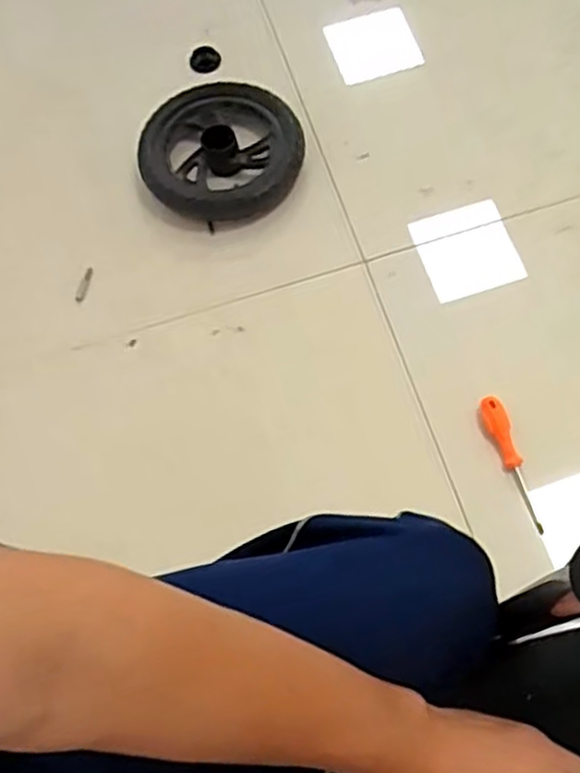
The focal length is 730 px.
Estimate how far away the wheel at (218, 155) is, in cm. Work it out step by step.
Endpoints: (137, 154), (305, 154)
Actual size ~ 28.3 cm
Size in pixels = 305 - 137 = 168 px
Distance from the camera = focal length * actual size / size in pixels = 730 * 28.3 / 168 = 123.0 cm
